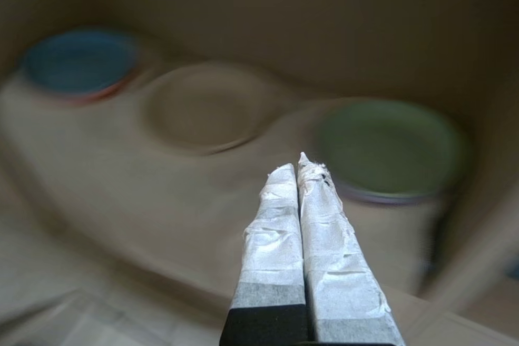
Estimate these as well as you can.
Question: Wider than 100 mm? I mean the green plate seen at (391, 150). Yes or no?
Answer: Yes.

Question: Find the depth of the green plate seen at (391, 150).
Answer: About 0.451 m.

